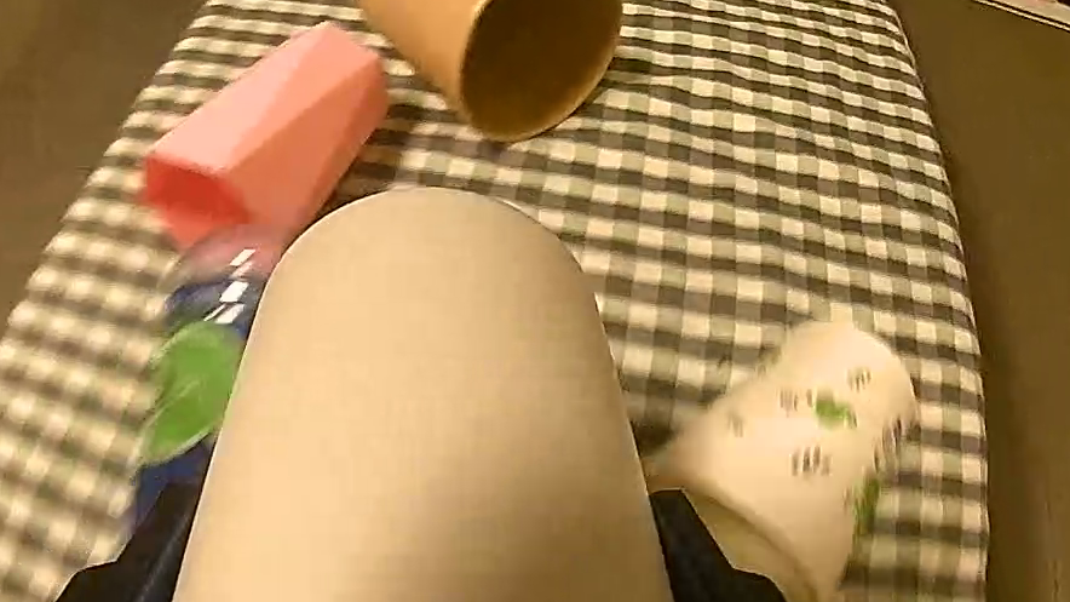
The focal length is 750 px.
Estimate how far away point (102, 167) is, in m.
0.323
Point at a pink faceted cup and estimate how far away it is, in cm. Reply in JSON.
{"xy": [268, 131], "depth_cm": 24.9}
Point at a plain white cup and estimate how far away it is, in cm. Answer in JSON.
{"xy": [427, 506], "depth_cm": 7.7}
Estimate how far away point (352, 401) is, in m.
0.090
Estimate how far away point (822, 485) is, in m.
0.166
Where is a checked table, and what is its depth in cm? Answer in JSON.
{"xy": [766, 119], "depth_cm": 31.6}
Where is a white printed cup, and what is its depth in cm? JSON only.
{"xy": [803, 434], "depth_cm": 17.5}
